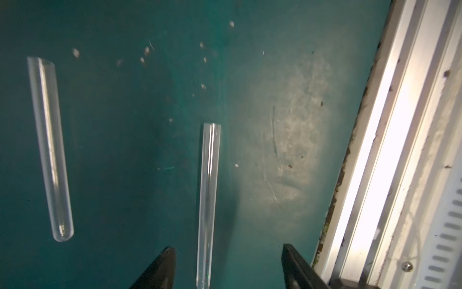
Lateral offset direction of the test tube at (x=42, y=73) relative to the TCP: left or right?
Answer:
The answer is left.
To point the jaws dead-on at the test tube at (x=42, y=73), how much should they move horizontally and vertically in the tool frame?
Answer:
Shift 6.5 in left and 3.3 in up.
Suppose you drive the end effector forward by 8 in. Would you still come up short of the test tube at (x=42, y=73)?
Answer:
nope
